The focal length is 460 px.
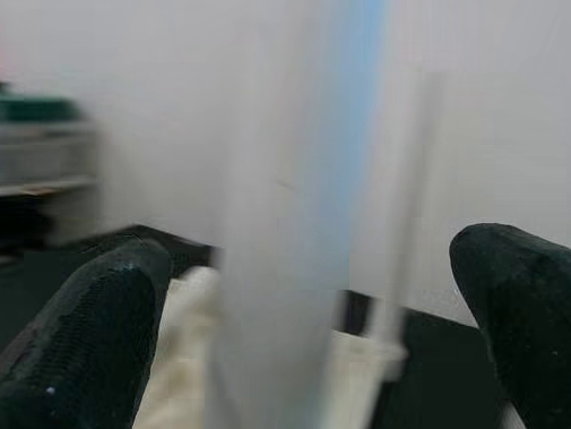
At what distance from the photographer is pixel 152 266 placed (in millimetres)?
87

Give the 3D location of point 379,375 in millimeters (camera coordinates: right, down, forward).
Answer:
(114, 198, 568)

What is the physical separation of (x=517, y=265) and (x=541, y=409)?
0.023 m

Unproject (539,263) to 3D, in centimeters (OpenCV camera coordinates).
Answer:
(4.3, 0.8, 7.8)

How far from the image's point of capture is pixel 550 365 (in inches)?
2.74

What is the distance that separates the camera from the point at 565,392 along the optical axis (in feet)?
0.218

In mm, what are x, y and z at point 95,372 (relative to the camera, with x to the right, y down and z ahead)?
(-27, 23, 65)

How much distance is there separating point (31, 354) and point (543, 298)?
7.7cm

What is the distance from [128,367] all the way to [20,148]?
0.987 metres

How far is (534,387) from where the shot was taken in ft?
0.239

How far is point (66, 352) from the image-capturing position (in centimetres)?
6.3

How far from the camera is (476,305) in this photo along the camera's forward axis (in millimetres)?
91

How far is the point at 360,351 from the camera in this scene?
59.3 cm

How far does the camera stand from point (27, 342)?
6.4 cm

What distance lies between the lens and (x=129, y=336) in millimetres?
74
